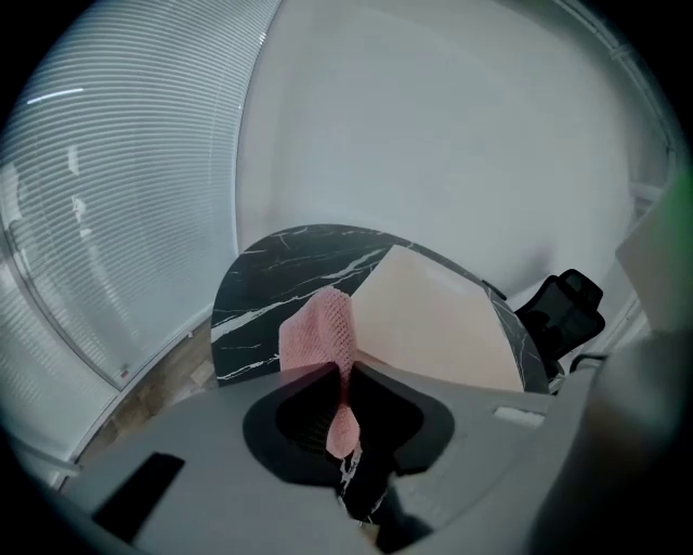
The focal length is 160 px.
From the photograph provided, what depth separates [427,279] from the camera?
0.901 feet

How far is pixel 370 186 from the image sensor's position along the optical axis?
85.5cm

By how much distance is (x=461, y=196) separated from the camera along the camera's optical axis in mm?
726

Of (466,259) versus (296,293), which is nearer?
(296,293)

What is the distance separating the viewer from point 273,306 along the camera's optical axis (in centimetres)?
22.1

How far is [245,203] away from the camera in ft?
2.989

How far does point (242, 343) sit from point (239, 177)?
1057 mm

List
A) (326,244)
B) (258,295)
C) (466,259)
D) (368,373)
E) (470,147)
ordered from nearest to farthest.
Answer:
1. (368,373)
2. (258,295)
3. (326,244)
4. (470,147)
5. (466,259)

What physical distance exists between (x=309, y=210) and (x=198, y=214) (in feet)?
2.169

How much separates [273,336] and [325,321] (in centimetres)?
11.4

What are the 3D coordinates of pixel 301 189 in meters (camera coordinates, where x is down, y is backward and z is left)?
(-0.593, -0.974, 0.286)

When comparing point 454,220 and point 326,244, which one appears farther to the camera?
point 454,220

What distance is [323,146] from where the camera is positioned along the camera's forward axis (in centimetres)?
80.8

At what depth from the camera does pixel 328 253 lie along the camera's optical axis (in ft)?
1.312

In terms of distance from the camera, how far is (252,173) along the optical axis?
0.844 meters

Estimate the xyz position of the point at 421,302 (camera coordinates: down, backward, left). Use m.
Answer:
(0.033, -0.216, -0.107)

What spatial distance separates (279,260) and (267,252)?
47mm

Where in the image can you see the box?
[433, 330]

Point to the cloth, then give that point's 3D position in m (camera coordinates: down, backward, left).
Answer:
(321, 332), at (0.035, -0.106, 0.016)
